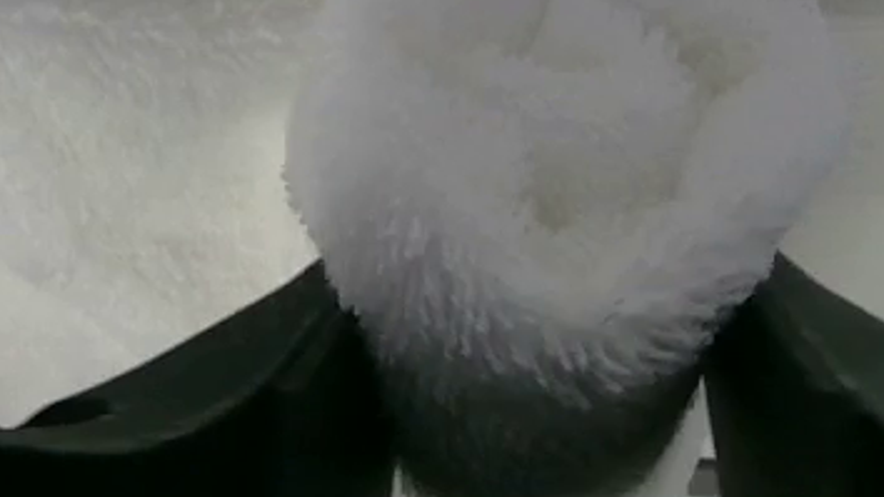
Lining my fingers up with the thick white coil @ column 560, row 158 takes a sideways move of 0.1 centimeters to the right.
